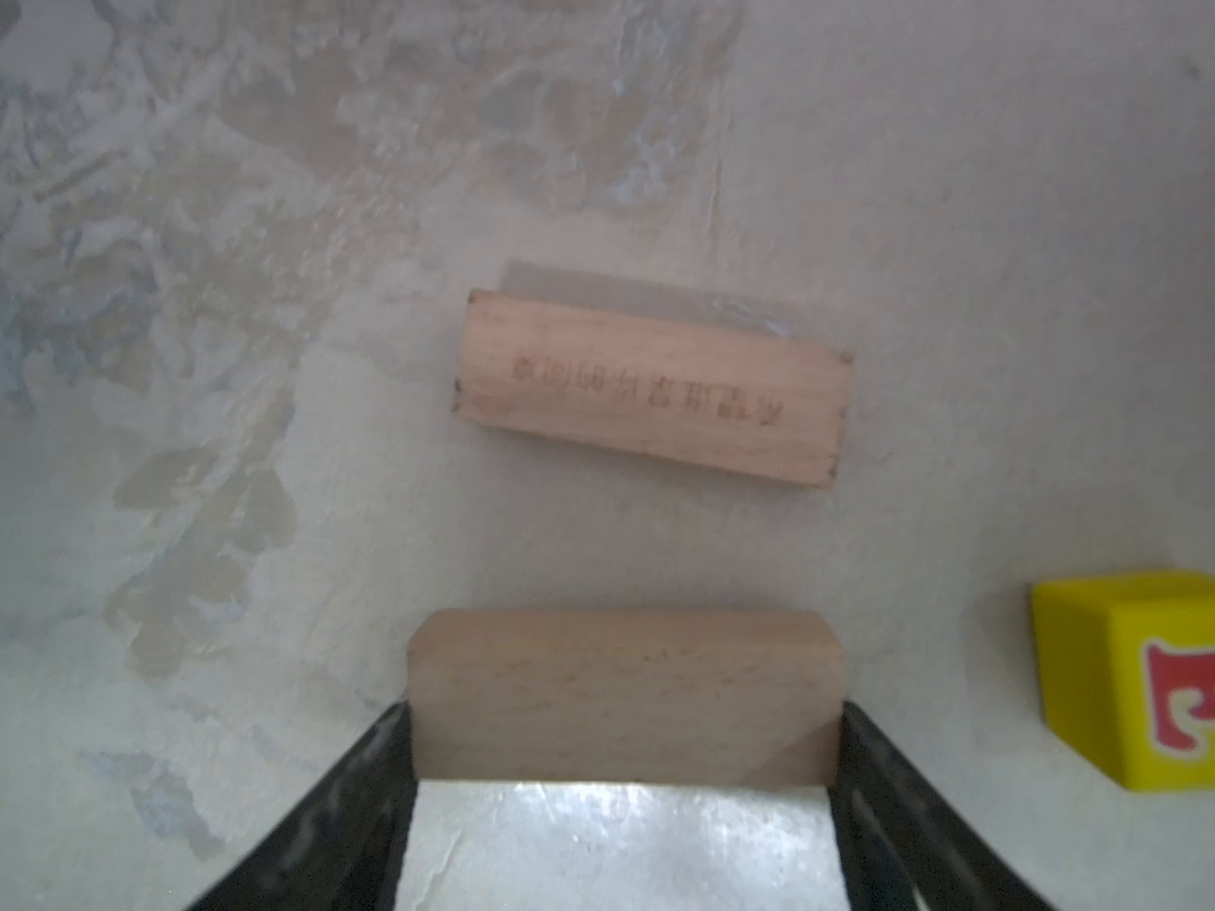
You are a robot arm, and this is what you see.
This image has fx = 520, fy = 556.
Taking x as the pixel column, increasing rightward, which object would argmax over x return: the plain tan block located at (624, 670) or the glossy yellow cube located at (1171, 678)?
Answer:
The glossy yellow cube
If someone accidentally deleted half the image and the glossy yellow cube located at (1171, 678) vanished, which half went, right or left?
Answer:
Right
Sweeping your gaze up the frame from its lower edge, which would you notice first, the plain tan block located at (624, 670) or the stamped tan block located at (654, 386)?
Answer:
The plain tan block
